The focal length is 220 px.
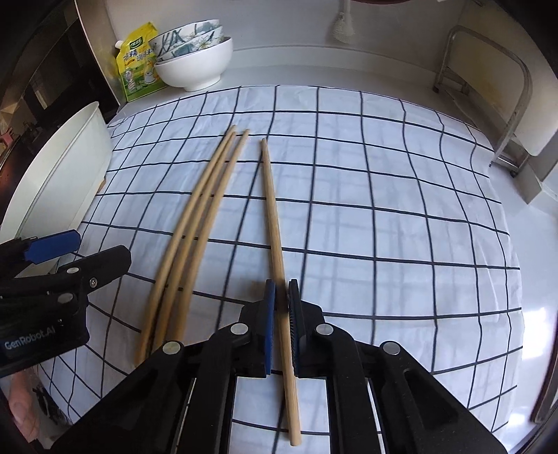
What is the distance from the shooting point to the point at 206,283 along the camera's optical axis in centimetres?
13.2

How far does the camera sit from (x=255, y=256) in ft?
0.45

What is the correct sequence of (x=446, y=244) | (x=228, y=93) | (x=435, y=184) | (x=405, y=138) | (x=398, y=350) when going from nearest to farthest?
(x=398, y=350), (x=446, y=244), (x=435, y=184), (x=405, y=138), (x=228, y=93)

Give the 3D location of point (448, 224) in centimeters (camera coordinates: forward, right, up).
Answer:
(13.5, 13.7, 1.1)

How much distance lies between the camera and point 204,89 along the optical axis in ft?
0.91

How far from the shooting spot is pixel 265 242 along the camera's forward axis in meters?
0.14

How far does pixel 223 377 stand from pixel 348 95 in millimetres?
246

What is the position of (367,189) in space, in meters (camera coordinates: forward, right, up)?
(0.155, 0.069, 0.038)

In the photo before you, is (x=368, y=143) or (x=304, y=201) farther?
(x=368, y=143)

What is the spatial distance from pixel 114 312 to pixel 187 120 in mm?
223

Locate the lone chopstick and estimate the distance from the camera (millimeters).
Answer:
(275, 230), 144 millimeters

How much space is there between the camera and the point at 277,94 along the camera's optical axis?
0.20 metres

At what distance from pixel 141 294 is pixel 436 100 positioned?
48.4cm

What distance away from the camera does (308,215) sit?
149 millimetres

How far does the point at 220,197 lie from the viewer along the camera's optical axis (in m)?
0.16

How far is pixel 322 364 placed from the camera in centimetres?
6.7

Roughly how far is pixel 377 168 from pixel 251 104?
0.502 feet

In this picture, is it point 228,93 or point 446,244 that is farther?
point 228,93
